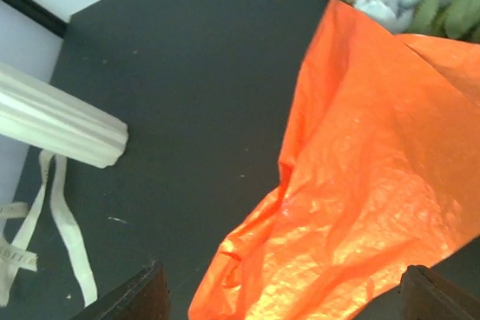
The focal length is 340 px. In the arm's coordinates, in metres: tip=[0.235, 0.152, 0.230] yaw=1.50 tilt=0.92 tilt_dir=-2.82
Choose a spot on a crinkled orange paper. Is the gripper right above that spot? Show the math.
Crinkled orange paper: pixel (400, 165)
Spot straight below the gripper: (382, 293)
Gap right in the image ≈ 0.022 m
Gap up in the image ≈ 0.074 m
Image right, in the arm's axes = (cos(yaw), sin(yaw)) = (cos(1.50), sin(1.50)) = (0.071, 0.997)
Image up, in the arm's axes = (-sin(yaw), cos(yaw)) = (-0.997, 0.071)
Move = gap right × image right + gap up × image up = 0.022 × (0.071, 0.997) + 0.074 × (-0.997, 0.071) = (-0.072, 0.027) m
New position = tip + move = (0.235, 0.152) + (-0.072, 0.027) = (0.163, 0.179) m
Length of the move = √((-0.072)² + 0.027²) = 0.077 m
Lined up (within 0.02 m)? 0.077 ≥ 0.02, so no
